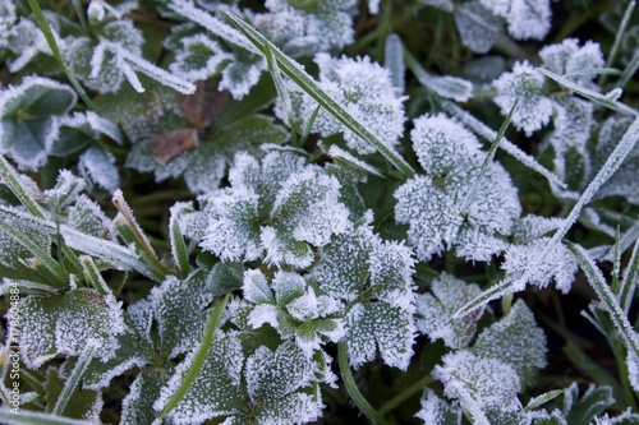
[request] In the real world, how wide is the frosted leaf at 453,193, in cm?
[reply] approx. 3 cm
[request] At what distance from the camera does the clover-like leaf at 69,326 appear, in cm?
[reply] approx. 26 cm
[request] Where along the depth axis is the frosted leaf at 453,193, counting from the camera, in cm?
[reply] approx. 27 cm
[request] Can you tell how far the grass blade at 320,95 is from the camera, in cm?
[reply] approx. 26 cm
